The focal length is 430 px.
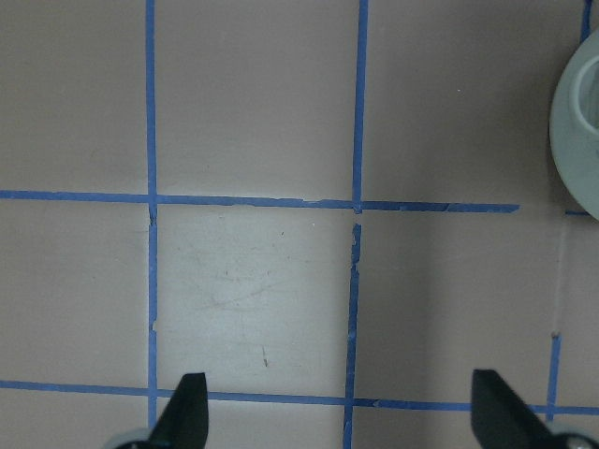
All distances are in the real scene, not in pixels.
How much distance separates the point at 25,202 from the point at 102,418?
276 mm

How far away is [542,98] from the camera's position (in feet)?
1.568

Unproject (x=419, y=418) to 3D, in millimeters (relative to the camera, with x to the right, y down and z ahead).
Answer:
(141, 230, 518)

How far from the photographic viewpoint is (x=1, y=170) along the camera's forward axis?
1.654 ft

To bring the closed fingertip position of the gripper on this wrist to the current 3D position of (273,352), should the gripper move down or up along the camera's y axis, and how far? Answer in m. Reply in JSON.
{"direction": "down", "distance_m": 0.092}

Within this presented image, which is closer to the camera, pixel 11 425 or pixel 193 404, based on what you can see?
pixel 193 404

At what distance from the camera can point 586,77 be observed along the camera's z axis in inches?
14.98

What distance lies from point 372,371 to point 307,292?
0.402 feet

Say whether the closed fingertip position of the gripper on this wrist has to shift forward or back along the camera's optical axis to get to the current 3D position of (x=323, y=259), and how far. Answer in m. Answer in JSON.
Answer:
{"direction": "forward", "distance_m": 0.343}

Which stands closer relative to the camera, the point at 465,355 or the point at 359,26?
the point at 359,26

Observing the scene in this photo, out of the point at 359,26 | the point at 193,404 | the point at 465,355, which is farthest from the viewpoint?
the point at 465,355

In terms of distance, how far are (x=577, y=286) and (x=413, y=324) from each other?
19.2 cm

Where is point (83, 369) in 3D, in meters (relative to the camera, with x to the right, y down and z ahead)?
(-0.264, 0.174, 0.525)

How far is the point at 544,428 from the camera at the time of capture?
0.368ft

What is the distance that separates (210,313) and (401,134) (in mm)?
304

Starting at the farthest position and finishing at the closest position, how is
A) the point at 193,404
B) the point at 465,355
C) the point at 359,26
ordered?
the point at 465,355, the point at 359,26, the point at 193,404

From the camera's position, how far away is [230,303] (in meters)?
0.512

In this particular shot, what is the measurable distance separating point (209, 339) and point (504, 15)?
1.620ft

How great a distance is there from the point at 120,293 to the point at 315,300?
0.232m

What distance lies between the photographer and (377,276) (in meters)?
0.503

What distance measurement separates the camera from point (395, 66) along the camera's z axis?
47.9cm

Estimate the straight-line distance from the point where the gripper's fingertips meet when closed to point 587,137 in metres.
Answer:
0.351

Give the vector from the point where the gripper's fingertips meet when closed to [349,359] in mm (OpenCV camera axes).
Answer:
(44, 100, 353)

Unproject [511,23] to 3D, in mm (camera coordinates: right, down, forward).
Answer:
(228, -221, 471)

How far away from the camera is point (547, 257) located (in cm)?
49.5

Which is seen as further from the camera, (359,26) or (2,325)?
(2,325)

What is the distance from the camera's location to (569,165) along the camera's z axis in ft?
1.440
